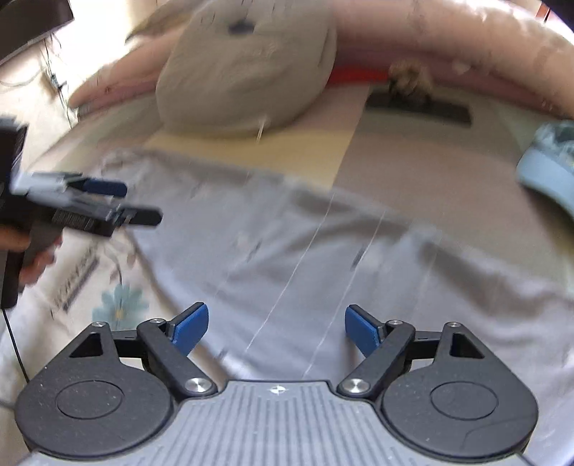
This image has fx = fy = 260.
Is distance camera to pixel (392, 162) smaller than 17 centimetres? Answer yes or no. No.
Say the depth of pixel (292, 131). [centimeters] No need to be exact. 31
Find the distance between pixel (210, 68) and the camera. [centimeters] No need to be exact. 32
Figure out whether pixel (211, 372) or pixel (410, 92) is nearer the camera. pixel (211, 372)
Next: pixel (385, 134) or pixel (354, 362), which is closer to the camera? pixel (354, 362)
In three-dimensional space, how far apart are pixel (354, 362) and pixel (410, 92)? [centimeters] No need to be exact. 35
